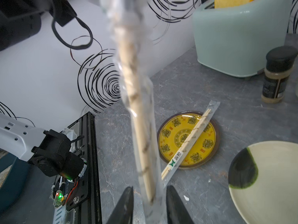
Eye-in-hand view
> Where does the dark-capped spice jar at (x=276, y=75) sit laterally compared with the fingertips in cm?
Right by 24 cm
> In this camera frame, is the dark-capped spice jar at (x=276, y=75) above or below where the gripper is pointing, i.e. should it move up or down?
Up
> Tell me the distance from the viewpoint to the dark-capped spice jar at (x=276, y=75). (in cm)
25 cm
